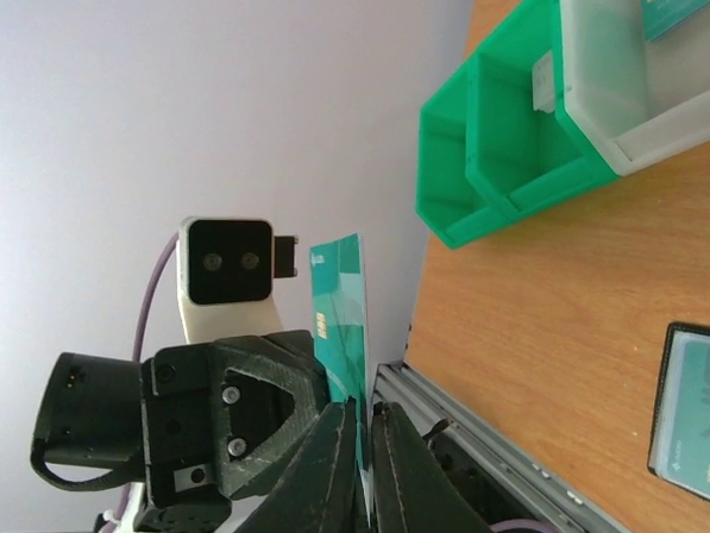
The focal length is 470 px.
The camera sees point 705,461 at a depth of 28 cm.
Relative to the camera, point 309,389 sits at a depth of 15 cm.
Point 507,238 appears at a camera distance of 51 cm.
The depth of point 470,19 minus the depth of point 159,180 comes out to 10 cm.
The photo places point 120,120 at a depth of 60 cm.
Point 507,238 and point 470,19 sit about 42 cm from each other.
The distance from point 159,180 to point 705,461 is 63 cm.
